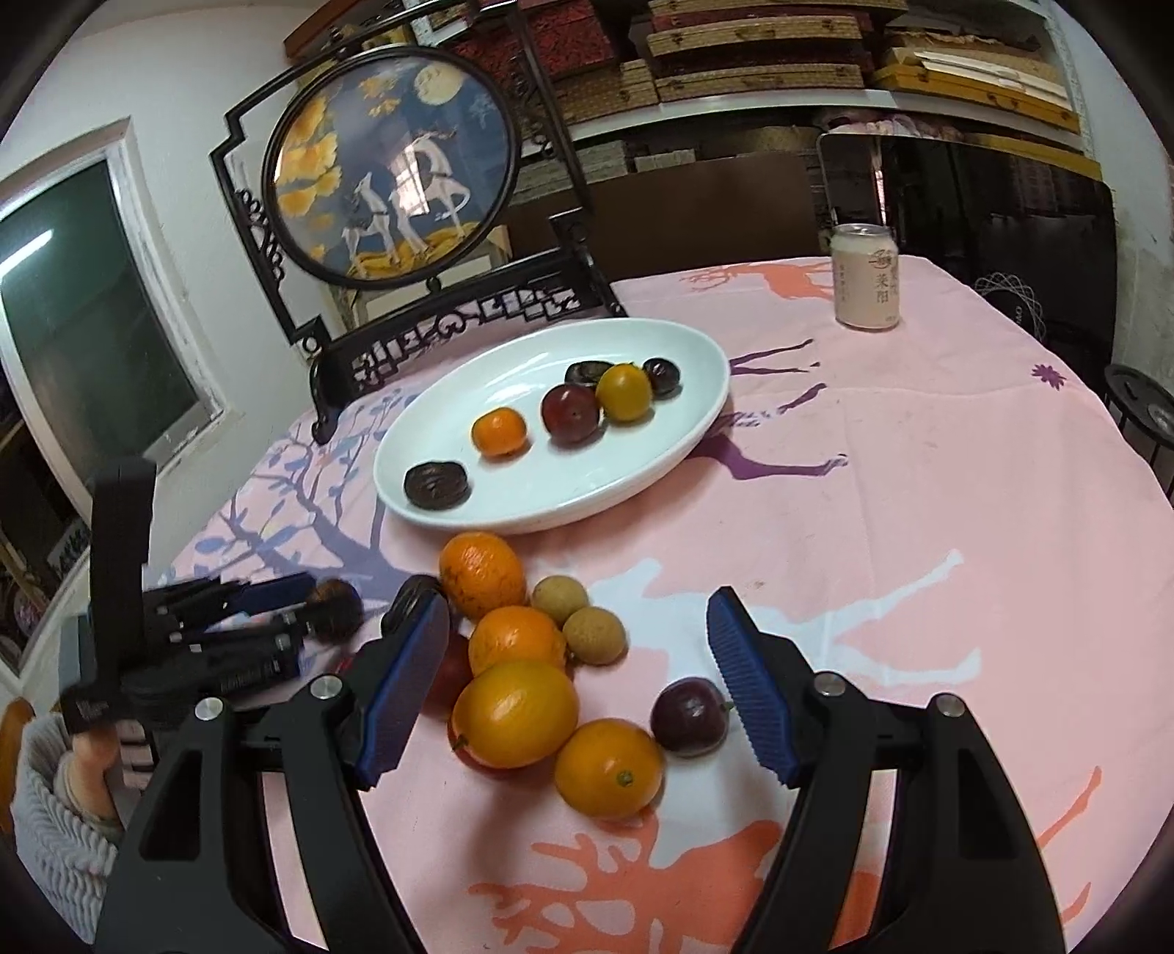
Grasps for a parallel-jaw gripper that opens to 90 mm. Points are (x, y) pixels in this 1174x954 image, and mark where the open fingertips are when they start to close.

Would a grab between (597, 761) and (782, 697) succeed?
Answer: No

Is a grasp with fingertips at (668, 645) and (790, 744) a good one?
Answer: No

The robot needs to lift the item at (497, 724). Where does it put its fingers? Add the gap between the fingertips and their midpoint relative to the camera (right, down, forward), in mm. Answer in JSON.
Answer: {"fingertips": [[518, 837], [547, 644]], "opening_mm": 75, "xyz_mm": [-16, 87, 136]}

